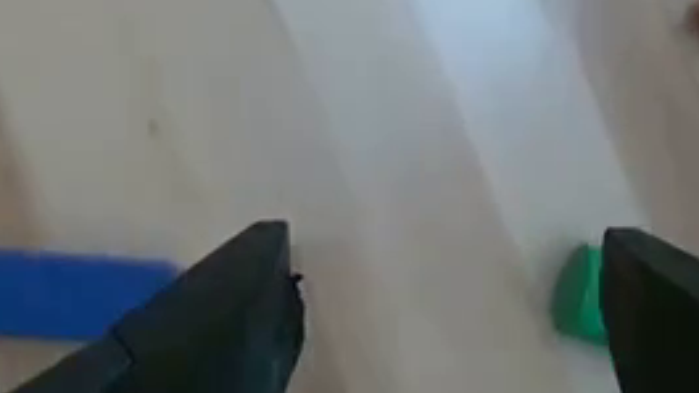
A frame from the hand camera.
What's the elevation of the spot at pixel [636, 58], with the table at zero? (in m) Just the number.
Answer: 0.000
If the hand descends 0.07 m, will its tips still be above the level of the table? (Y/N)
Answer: Y.
